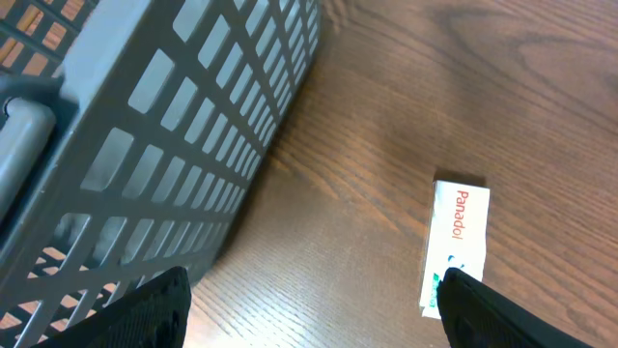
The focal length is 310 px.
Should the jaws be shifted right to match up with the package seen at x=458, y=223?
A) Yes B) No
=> A
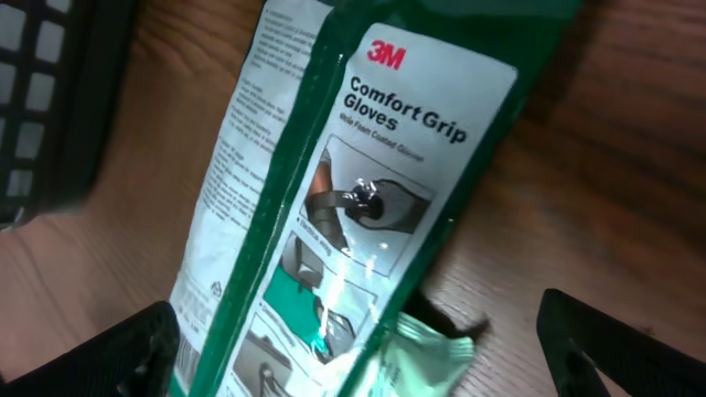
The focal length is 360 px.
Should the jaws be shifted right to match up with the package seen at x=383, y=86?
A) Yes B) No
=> A
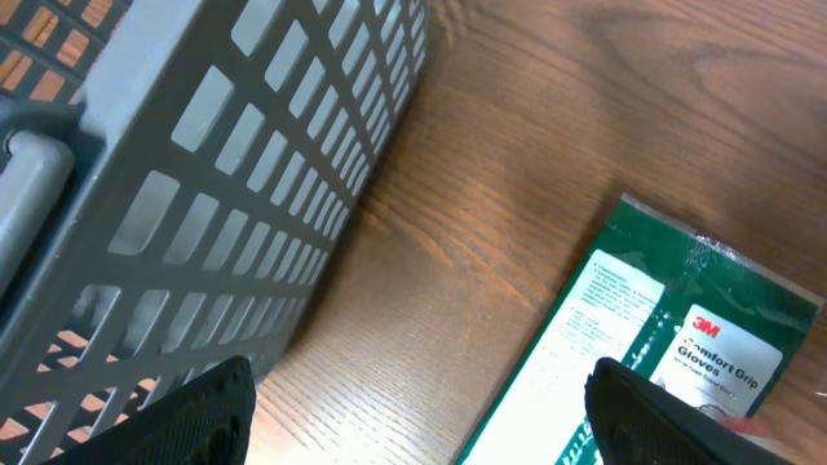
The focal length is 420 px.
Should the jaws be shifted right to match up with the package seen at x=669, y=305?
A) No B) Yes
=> B
